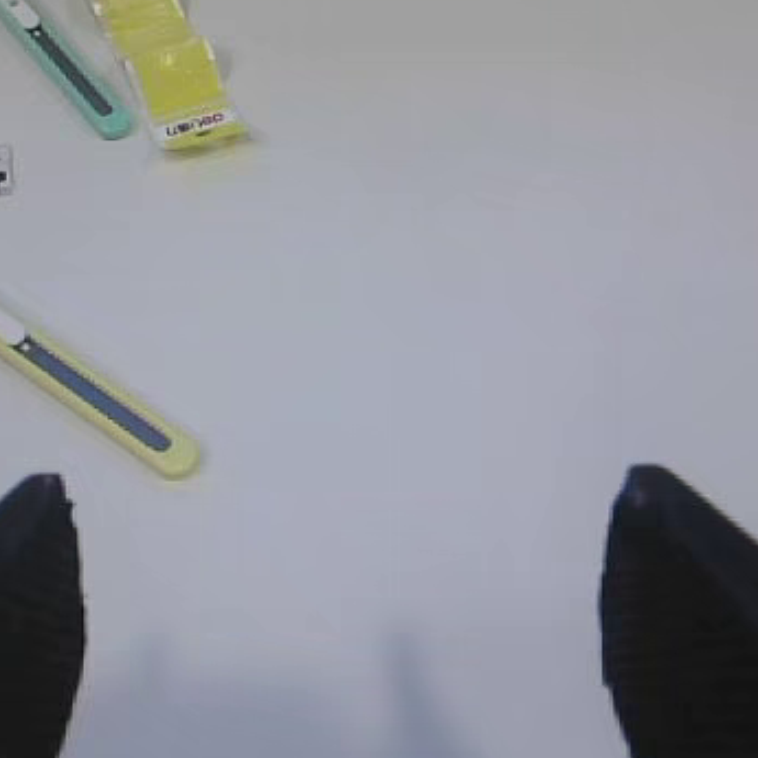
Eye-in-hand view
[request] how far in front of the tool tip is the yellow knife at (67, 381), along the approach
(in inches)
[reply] 9.2
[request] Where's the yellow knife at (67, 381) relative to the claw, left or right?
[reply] left
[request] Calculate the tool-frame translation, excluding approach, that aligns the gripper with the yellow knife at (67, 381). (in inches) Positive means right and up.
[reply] (-3.5, -4.6)
